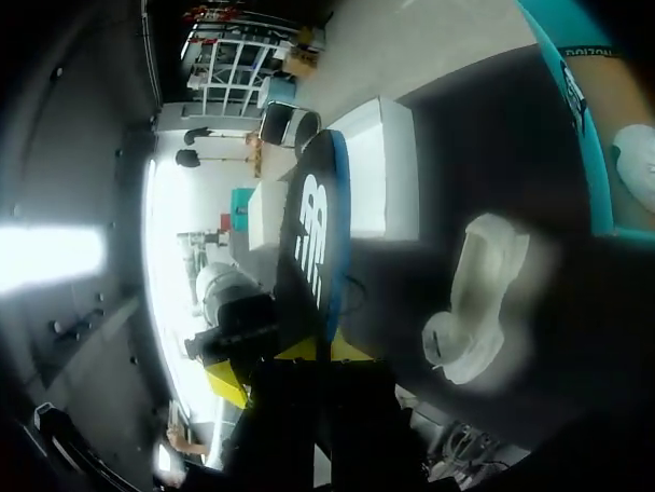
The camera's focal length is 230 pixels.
What is the distance between the camera and the surface at [275, 202]?
a) 2250 mm
b) 1055 mm
Answer:
b)
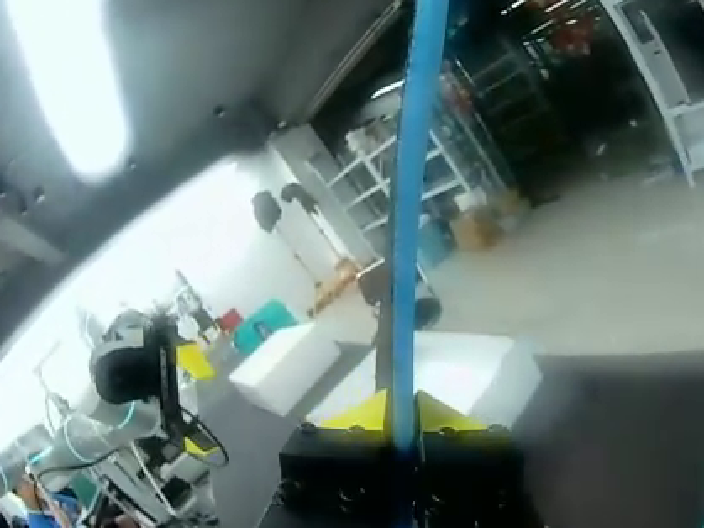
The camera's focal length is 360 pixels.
What is the distance between the camera and the insole at [415, 192]?
a) 89 mm
b) 55 mm
c) 21 mm
d) 34 mm
Answer:
a)
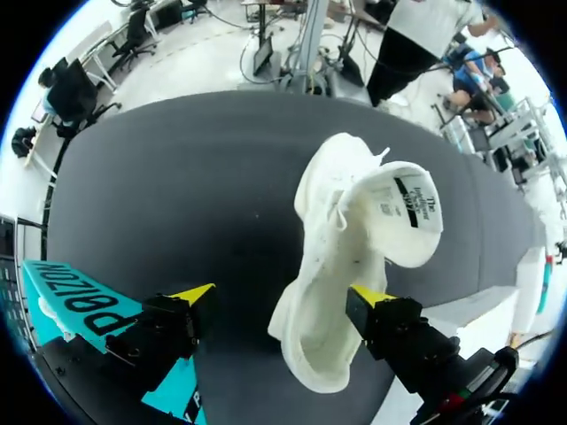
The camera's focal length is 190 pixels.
What is the distance between the camera and the surface at [326, 94]?
a) 1637 mm
b) 522 mm
c) 924 mm
Answer:
c)
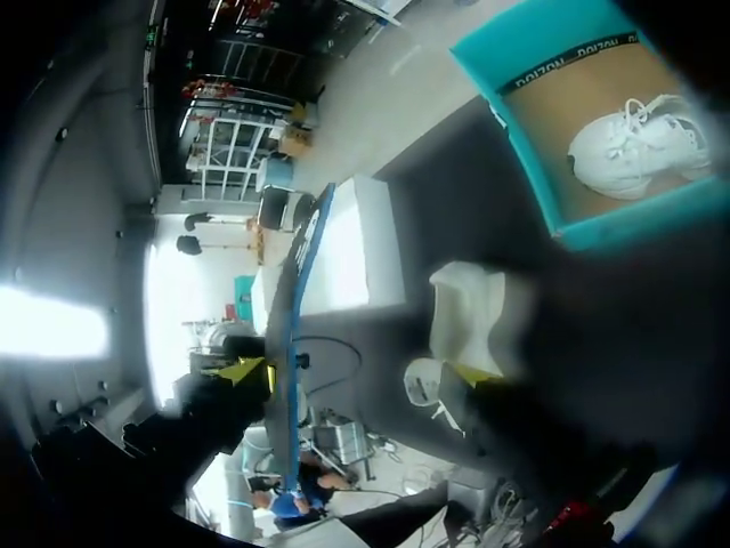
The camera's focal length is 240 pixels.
What is the distance between the camera and the surface at [465, 446]?
a) 352 mm
b) 598 mm
c) 1729 mm
d) 1017 mm
Answer:
a)
